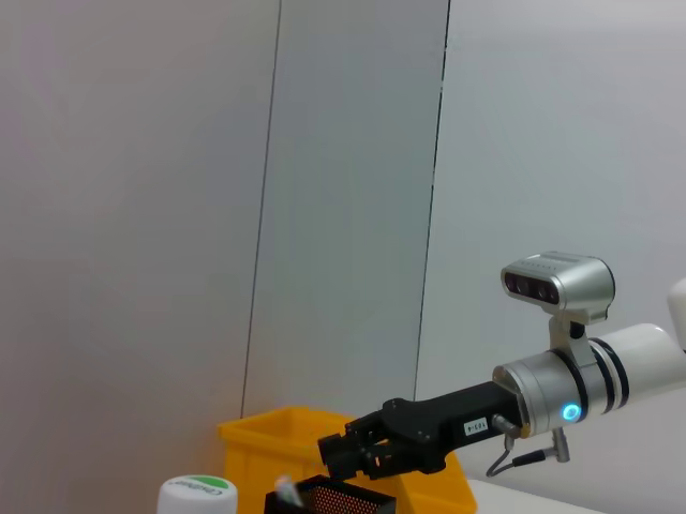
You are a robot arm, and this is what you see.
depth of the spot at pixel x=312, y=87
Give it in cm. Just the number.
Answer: 75.1
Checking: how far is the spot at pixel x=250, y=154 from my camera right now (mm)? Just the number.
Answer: 668
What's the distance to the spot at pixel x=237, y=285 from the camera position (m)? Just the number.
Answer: 0.667
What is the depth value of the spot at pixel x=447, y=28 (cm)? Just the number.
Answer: 103.8
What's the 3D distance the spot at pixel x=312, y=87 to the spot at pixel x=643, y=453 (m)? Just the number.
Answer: 0.646
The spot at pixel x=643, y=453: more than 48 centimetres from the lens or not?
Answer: yes
